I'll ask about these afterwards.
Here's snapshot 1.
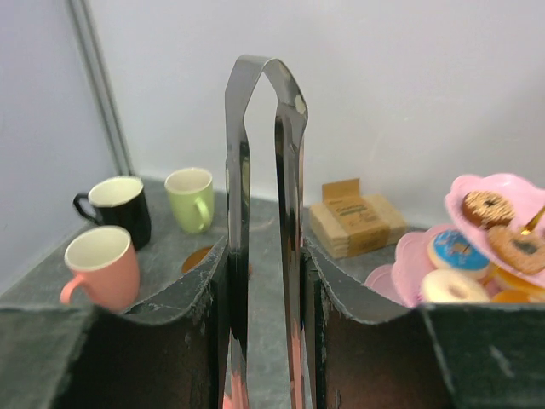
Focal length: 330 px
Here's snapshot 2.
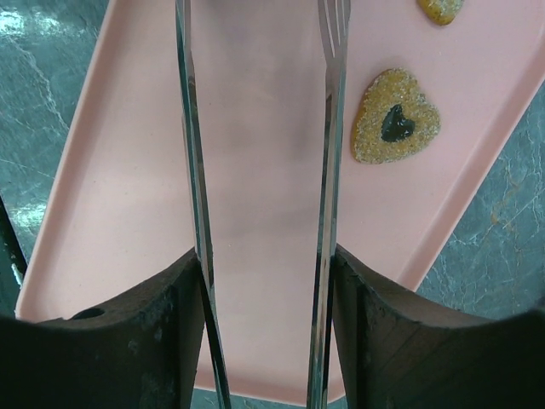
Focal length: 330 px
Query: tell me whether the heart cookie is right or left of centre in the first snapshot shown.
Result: Right
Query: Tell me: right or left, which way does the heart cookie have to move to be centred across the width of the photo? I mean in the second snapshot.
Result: Left
